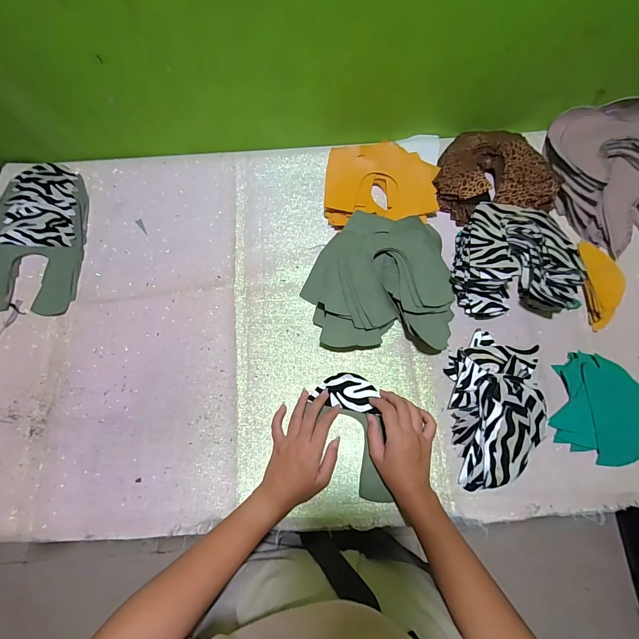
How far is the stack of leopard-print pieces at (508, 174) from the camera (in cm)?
59.1
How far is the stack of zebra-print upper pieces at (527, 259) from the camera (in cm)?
52.1
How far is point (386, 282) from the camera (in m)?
0.495
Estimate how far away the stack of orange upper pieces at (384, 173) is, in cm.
58.9
